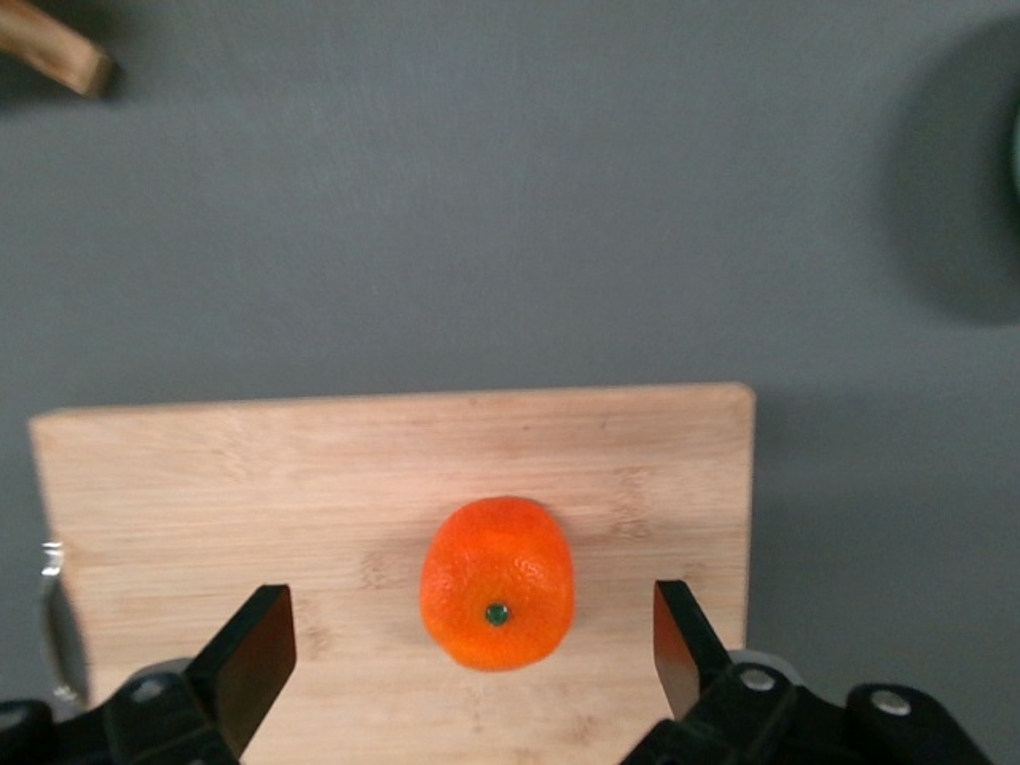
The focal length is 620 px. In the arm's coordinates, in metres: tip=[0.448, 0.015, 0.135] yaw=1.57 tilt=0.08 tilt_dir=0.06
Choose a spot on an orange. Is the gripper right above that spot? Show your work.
Orange: pixel (498, 572)
Going straight down, the gripper lands at: (491, 477)
Offset right in the picture ~ 0.003 m
Offset up in the picture ~ -0.024 m
Picture right, in the arm's axes = (cos(yaw), sin(yaw)) = (cos(1.57), sin(1.57)) = (0.001, 1.000)
Picture up, in the arm's axes = (-sin(yaw), cos(yaw)) = (-1.000, 0.001)
Move = offset right * picture right + offset up * picture up = 0.003 * (0.001, 1.000) + (-0.024) * (-1.000, 0.001) = (0.024, 0.003) m
Goal = tip + move = (0.448, 0.015) + (0.024, 0.003) = (0.472, 0.018) m
Distance to move = sqrt(0.024**2 + 0.003**2) = 0.024 m
Lined up (within 0.02 m)? 0.024 >= 0.02, so no
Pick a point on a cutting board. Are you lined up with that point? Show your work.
Cutting board: pixel (188, 506)
Going straight down, the gripper lands at: (491, 477)
Offset right in the picture ~ -0.143 m
Offset up in the picture ~ -0.011 m
Picture right, in the arm's axes = (cos(yaw), sin(yaw)) = (cos(1.57), sin(1.57)) = (0.001, 1.000)
Picture up, in the arm's axes = (-sin(yaw), cos(yaw)) = (-1.000, 0.001)
Move = offset right * picture right + offset up * picture up = -0.143 * (0.001, 1.000) + (-0.011) * (-1.000, 0.001) = (0.011, -0.143) m
Goal = tip + move = (0.448, 0.015) + (0.011, -0.143) = (0.459, -0.128) m
Distance to move = sqrt(0.011**2 + (-0.143)**2) = 0.143 m
Lined up (within 0.02 m)? 0.143 >= 0.02, so no
